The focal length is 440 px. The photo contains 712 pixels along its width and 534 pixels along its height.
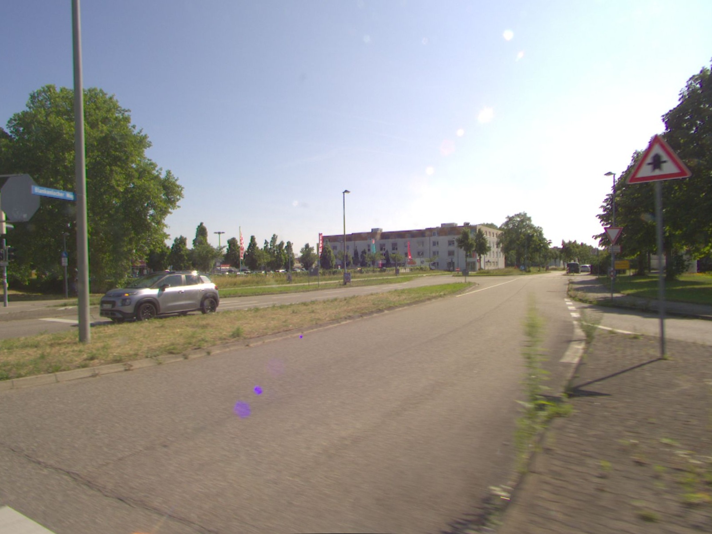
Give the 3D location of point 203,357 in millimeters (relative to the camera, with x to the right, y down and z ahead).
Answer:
(-2834, 1610, 7997)

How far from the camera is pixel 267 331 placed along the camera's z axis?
1039 cm

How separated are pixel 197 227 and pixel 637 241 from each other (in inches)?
2527

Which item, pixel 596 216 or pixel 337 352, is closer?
pixel 337 352

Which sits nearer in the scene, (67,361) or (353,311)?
(67,361)

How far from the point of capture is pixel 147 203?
115ft

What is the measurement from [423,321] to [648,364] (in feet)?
23.1

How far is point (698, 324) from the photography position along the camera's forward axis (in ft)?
41.9

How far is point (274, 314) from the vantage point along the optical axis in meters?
14.5

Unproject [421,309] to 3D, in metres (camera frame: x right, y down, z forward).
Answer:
(2.54, 1.61, 17.08)

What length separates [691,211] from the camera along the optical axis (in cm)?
2331

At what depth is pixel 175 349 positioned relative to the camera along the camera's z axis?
788 centimetres

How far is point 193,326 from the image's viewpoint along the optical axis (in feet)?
38.0

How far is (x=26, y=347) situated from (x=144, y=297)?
5892mm

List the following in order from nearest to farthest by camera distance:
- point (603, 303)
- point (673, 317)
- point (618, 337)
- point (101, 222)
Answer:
1. point (618, 337)
2. point (673, 317)
3. point (603, 303)
4. point (101, 222)

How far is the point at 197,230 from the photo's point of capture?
244ft

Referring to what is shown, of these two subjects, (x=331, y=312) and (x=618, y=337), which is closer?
(x=618, y=337)

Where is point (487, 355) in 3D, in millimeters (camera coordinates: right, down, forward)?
(2443, 1585, 8212)

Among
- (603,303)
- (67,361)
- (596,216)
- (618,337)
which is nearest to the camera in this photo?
(67,361)

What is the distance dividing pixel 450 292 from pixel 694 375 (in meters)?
19.3

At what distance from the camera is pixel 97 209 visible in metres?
32.2

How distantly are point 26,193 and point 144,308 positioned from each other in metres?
6.04

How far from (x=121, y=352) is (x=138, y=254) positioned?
115 feet
